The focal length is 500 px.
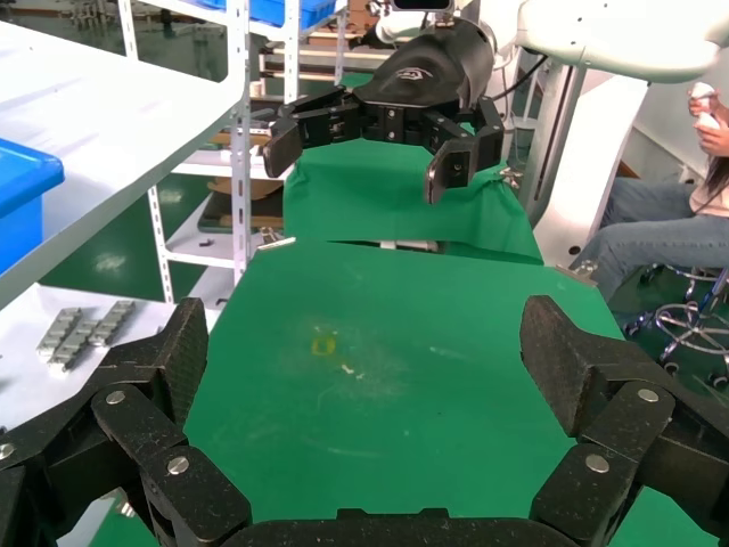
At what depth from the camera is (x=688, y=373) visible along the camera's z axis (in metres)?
1.981

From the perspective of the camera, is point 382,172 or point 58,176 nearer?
point 58,176

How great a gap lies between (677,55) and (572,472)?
60.3 centimetres

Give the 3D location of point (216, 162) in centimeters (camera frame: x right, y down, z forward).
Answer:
(-46.6, -35.0, 153.6)

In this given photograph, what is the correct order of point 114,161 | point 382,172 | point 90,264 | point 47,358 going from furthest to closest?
point 90,264
point 382,172
point 47,358
point 114,161

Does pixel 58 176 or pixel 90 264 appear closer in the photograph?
pixel 58 176

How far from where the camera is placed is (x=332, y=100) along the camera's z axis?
1.165 feet

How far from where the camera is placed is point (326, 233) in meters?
1.426

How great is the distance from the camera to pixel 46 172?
30.9 cm

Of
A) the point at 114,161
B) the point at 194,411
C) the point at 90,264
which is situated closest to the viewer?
the point at 114,161

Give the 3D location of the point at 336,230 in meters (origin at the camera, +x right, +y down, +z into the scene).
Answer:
(-0.083, -0.122, 1.424)

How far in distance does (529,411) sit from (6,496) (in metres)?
0.623

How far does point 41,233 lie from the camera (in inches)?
13.05

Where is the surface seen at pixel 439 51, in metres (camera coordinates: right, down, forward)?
(0.054, -0.163, 0.370)

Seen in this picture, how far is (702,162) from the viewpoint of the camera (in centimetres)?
283.3

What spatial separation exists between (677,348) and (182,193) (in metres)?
2.464

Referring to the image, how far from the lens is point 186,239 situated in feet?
5.887

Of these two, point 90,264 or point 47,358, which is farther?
point 90,264

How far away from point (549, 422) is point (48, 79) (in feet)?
2.447

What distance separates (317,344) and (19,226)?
1.424 feet

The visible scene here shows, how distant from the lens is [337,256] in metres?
0.894

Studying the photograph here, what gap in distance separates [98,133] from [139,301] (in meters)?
0.482

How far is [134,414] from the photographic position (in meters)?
0.098
